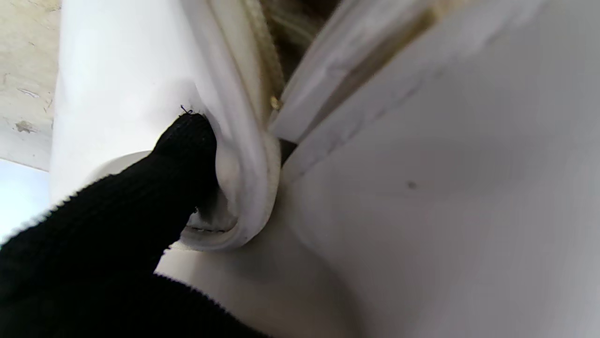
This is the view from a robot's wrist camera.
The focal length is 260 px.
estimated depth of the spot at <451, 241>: 2.8 inches.
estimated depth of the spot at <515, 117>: 2.5 inches.
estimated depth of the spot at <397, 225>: 3.0 inches.
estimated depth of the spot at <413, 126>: 2.8 inches.
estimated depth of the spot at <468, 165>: 2.7 inches.
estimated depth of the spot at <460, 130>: 2.7 inches.
